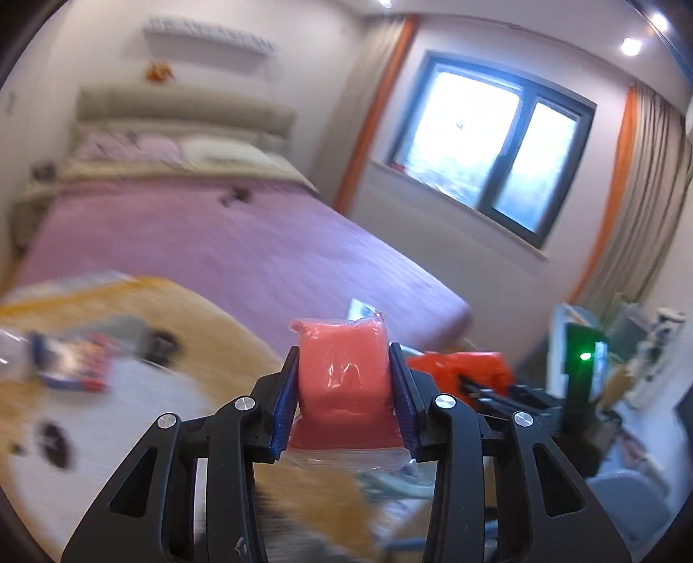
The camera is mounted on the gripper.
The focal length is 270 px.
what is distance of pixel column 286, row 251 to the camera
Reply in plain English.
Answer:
Pixel column 286, row 251 sits 0.99 metres from the camera.
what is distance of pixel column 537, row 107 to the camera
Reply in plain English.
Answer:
Pixel column 537, row 107 sits 1.27 metres from the camera.
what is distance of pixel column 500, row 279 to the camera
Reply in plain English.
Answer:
Pixel column 500, row 279 sits 1.66 metres from the camera.
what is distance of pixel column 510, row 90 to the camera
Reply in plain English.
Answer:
Pixel column 510, row 90 sits 1.38 metres from the camera.
